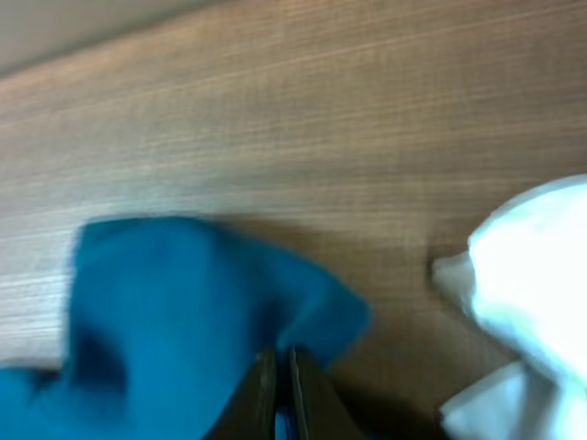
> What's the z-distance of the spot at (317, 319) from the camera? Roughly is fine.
Around 174 mm.
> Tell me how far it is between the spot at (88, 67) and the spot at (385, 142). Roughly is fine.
Around 190 mm.
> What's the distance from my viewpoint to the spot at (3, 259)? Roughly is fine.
Around 248 mm.
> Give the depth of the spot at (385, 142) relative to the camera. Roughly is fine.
Around 186 mm.
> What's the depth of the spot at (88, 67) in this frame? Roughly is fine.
Around 245 mm.
